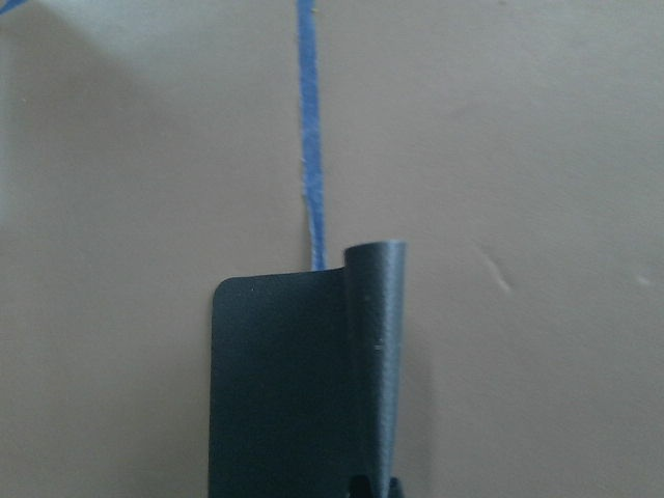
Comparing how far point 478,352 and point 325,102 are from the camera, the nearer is point 478,352.
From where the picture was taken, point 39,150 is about 31.4 centimetres away.
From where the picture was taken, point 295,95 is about 23.4 centimetres away.
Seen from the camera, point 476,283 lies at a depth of 18.5 centimetres.
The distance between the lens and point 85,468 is 25.5 centimetres.
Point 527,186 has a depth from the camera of 18.3 centimetres.
